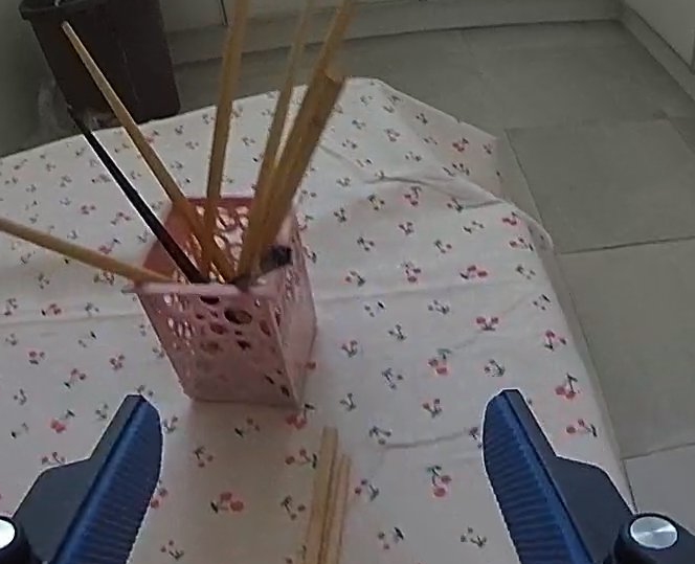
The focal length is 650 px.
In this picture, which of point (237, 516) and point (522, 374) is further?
point (522, 374)

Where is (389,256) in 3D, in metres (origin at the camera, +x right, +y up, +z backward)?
(0.029, 0.017, -0.435)

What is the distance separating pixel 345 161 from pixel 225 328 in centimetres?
23.4

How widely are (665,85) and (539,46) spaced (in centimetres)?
27.1

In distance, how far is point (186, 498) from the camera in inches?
12.71

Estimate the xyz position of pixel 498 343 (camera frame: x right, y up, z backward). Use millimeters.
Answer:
(89, -37, -373)

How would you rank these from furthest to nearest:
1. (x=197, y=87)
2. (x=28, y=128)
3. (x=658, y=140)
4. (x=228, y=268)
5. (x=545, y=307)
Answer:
(x=197, y=87) > (x=28, y=128) > (x=658, y=140) > (x=545, y=307) > (x=228, y=268)

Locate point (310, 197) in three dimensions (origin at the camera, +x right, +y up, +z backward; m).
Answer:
(-0.028, 0.063, -0.478)

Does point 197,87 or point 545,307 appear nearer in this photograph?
point 545,307

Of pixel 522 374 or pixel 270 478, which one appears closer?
pixel 270 478

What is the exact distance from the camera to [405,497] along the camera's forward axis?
0.31 m

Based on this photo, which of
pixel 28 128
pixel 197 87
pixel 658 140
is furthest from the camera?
pixel 197 87

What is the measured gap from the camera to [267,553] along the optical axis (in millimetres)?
297

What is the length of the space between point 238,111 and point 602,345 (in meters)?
0.46

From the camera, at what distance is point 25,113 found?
1.10 m

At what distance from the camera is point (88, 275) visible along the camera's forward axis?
456 millimetres

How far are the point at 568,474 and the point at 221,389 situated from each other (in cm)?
28.4

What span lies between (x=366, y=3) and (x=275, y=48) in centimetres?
21.2

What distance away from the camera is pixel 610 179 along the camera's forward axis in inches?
34.37

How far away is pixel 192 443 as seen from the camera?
13.68 inches

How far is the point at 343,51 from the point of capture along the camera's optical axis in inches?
49.09

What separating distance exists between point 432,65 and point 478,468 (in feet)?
3.27

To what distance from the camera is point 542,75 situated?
110.5cm
